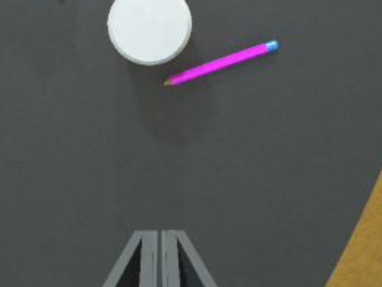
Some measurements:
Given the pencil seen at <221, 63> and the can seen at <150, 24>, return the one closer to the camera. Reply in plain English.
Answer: Comparing the pencil seen at <221, 63> with the can seen at <150, 24>, the nearer to the camera is the can.
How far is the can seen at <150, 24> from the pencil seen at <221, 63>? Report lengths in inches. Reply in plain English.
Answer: The pencil seen at <221, 63> lies at a distance from the can seen at <150, 24> of about 5.5 inches.
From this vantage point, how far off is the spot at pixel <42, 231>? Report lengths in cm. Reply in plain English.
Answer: Seen from the camera, the spot at pixel <42, 231> lies at a depth of 53.7 centimeters.
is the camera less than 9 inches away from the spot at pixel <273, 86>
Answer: No.
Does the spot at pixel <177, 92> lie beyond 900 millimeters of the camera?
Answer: No.
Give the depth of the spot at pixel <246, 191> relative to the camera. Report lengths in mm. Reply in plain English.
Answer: The spot at pixel <246, 191> lies at roughly 541 millimeters from the camera.
